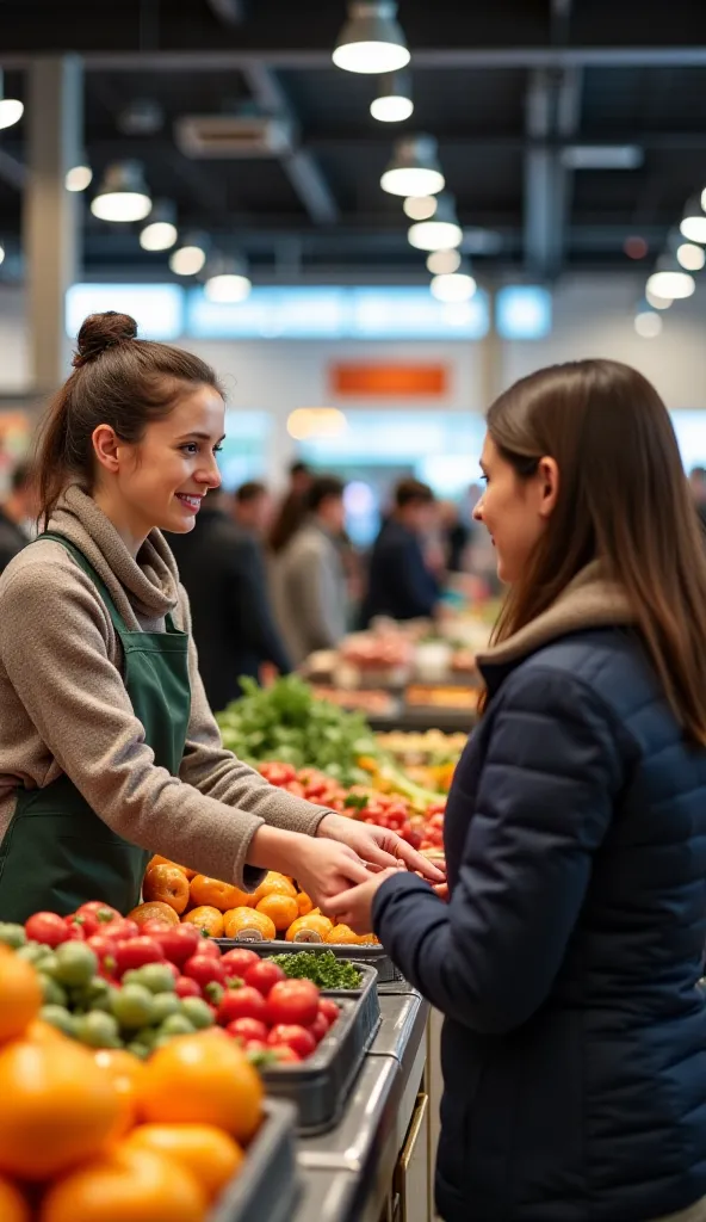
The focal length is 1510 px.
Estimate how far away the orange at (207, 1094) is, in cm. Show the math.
Opposite edges: (137, 1090), (263, 1091)
Actual size: about 13.5 cm
Size in the image = sqrt((263 - 137)^2 + (1091 - 1090)^2) = 126 px
Depth = focal length * actual size / size in the image = 1510 * 13.5 / 126 = 161.8 cm
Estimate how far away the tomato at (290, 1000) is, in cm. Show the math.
Opposite edges: (266, 1001), (319, 1001)
Actual size: about 7.2 cm
Size in the image = 319 - 266 = 53 px
Depth = focal length * actual size / size in the image = 1510 * 7.2 / 53 = 205.1 cm
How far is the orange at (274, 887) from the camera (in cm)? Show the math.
Opposite edges: (253, 895), (297, 892)
Actual size: about 9.1 cm
Size in the image = sqrt((297 - 253)^2 + (895 - 892)^2) = 44 px
Depth = focal length * actual size / size in the image = 1510 * 9.1 / 44 = 312.3 cm
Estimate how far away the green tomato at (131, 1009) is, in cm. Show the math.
Opposite edges: (131, 984), (131, 1030)
Actual size: about 5.4 cm
Size in the image = 1030 - 984 = 46 px
Depth = focal length * actual size / size in the image = 1510 * 5.4 / 46 = 177.3 cm
